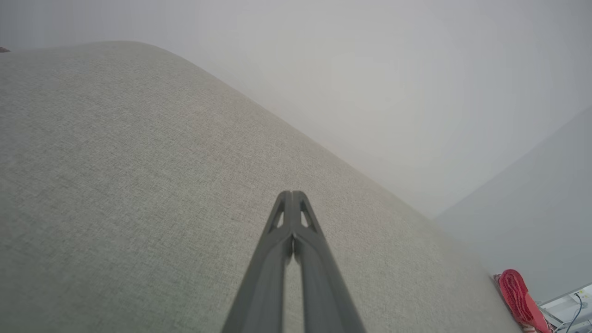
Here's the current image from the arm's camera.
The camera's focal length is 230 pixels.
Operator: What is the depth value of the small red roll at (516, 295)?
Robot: about 443 millimeters
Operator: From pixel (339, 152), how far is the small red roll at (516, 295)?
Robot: about 532 millimeters
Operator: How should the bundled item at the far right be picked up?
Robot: Grip the whole bundle gently around its middle so that its loops stay together.
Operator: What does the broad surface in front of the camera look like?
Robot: It is a plain, finely speckled grey-beige surface that meets a pale wall.
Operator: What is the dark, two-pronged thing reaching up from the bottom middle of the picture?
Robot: The gripper's fingers
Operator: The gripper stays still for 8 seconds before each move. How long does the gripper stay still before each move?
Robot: 8 seconds
